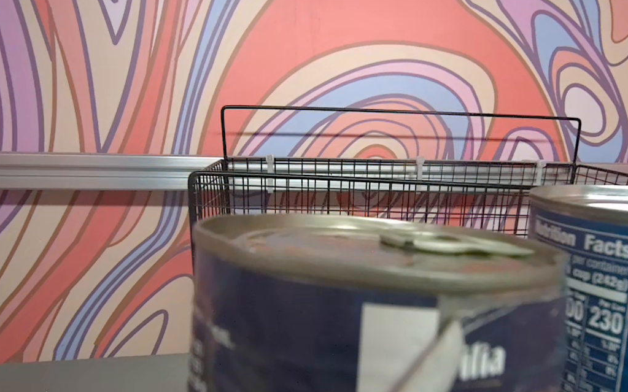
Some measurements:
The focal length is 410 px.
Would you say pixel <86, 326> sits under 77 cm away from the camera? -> yes
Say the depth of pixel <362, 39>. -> Roughly 44.6 cm from the viewpoint.
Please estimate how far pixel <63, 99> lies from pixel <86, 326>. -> About 21.7 cm, straight-line.
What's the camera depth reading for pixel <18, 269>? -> Roughly 44.7 cm from the viewpoint.
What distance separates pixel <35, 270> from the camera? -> 44.9 cm from the camera.
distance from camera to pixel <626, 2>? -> Maybe 45.0 cm.
